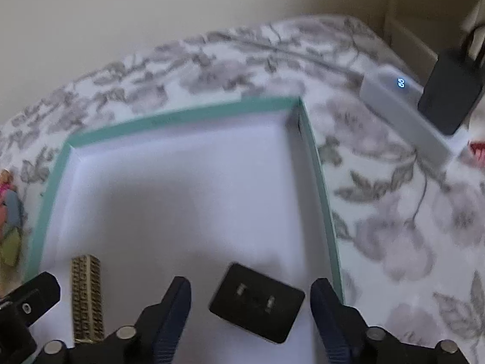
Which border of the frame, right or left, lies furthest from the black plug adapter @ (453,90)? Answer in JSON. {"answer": "left"}
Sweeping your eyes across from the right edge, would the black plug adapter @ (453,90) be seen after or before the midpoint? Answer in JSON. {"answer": "before"}
